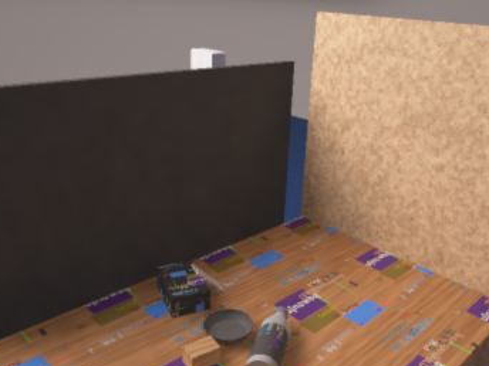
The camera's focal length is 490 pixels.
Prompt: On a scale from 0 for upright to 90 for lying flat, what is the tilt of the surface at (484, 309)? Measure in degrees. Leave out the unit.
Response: 90

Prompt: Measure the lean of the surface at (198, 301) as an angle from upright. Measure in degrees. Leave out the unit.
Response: 1

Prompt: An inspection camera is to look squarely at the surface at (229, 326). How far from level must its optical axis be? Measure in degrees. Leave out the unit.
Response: 88

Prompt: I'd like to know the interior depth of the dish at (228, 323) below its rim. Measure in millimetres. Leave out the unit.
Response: 21

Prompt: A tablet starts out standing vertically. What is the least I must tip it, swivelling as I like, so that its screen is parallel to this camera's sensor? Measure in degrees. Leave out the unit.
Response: 21

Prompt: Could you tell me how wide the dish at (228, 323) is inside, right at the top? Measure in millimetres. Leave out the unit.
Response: 95

